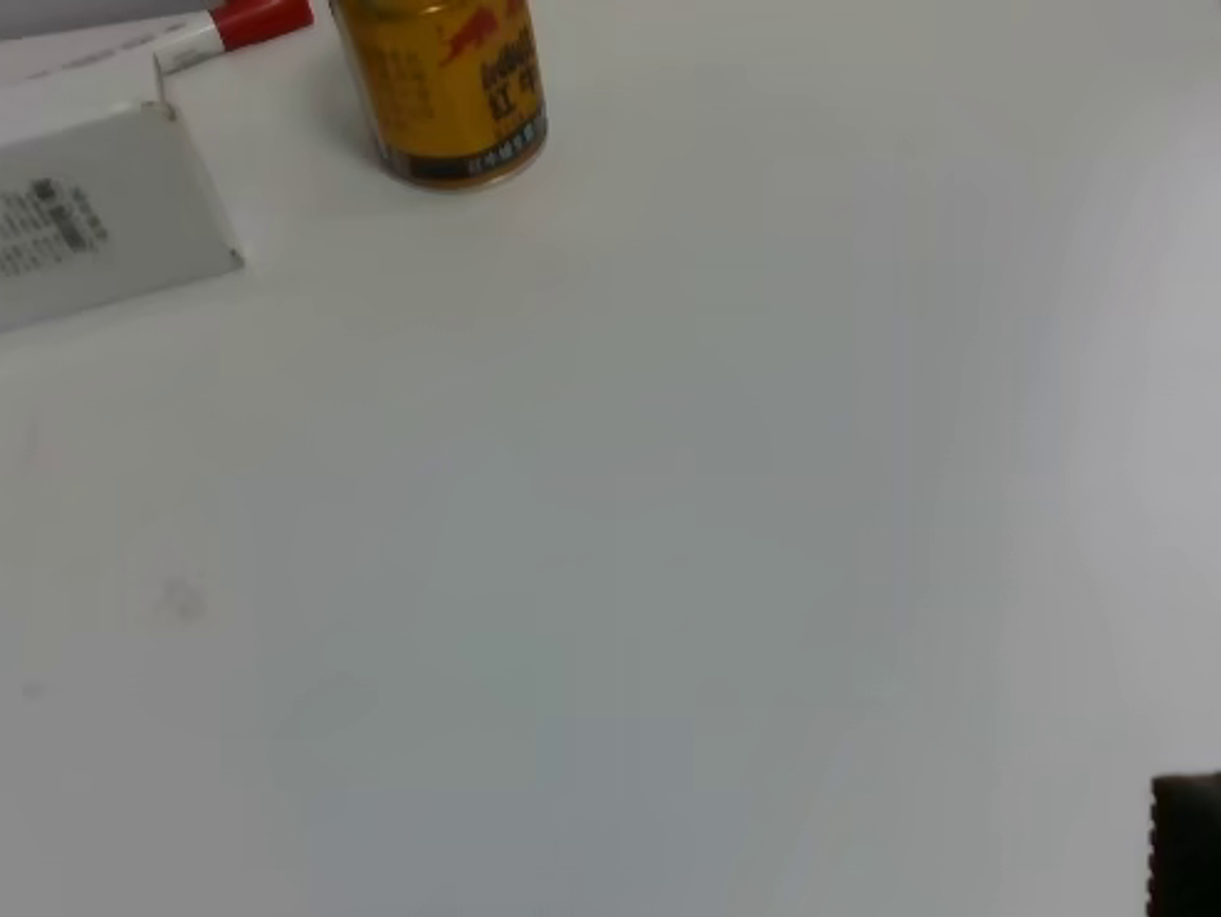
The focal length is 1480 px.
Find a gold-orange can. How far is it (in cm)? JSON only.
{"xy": [441, 87], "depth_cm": 53.0}
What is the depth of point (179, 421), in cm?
49.7
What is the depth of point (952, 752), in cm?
39.8
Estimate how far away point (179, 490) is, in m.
0.477
